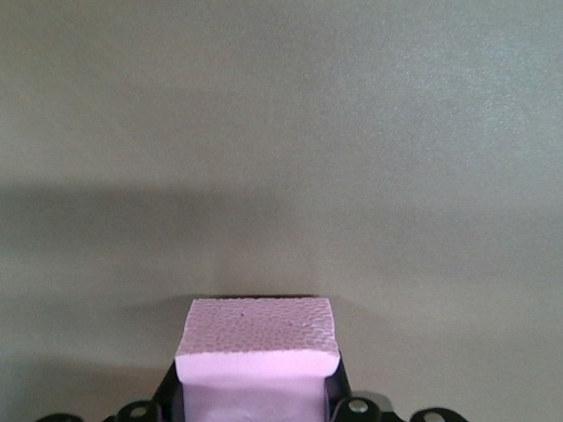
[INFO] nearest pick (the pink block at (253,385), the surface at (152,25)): The pink block at (253,385)
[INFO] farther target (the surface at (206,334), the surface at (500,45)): The surface at (500,45)
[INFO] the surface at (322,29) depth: 7.1 inches
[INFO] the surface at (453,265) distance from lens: 7.7 inches
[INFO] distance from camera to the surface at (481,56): 7.1 inches
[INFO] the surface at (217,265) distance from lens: 7.7 inches
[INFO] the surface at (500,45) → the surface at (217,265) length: 6.3 inches
